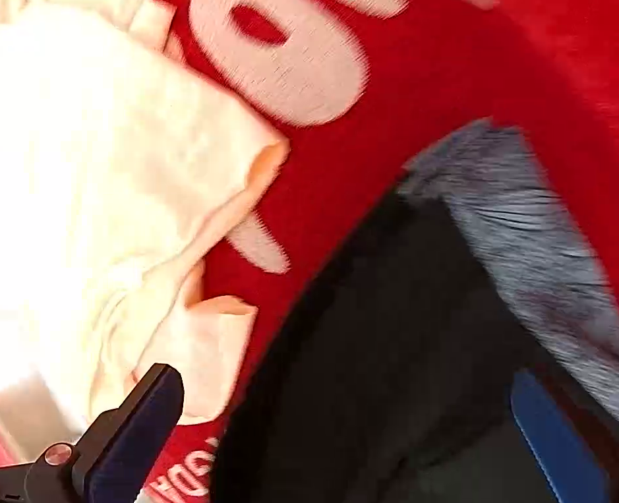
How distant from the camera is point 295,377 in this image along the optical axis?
0.744 ft

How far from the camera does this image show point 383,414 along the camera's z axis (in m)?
0.22

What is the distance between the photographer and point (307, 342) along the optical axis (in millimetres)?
228

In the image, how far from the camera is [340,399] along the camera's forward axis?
22.1 centimetres

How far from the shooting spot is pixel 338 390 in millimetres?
222

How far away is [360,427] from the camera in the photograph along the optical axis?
0.22m

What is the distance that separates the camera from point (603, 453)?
6.3cm

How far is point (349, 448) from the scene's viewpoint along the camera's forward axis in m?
0.22
